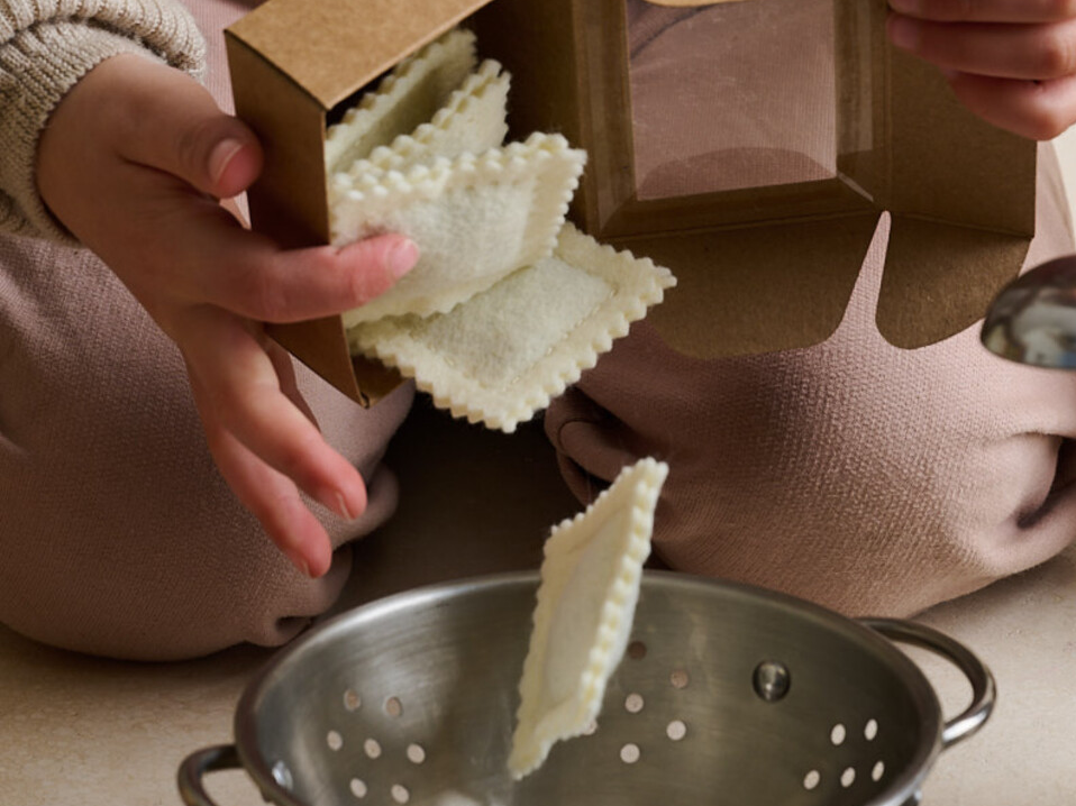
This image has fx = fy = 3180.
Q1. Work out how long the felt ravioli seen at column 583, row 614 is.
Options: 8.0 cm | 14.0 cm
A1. 8.0 cm

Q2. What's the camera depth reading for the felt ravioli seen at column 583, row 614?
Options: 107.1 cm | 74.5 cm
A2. 74.5 cm

